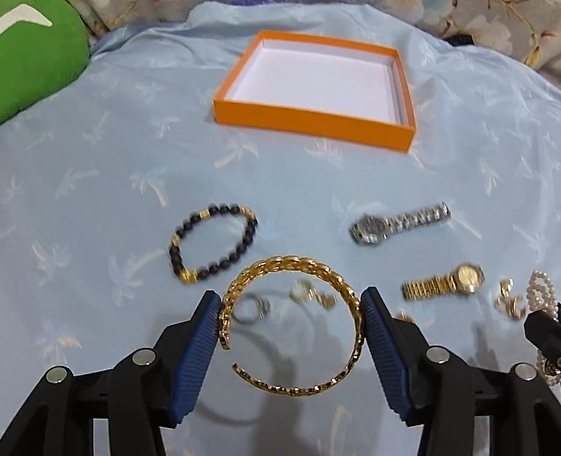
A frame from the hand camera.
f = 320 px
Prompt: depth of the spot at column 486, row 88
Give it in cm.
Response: 39.5 cm

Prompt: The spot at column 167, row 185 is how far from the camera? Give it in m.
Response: 0.255 m

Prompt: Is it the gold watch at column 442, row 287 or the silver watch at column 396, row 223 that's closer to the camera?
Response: the gold watch

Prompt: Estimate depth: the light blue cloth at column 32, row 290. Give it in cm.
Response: 18.2 cm

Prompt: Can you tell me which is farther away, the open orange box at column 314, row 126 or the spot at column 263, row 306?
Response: the open orange box at column 314, row 126

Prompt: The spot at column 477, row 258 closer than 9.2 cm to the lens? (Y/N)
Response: N

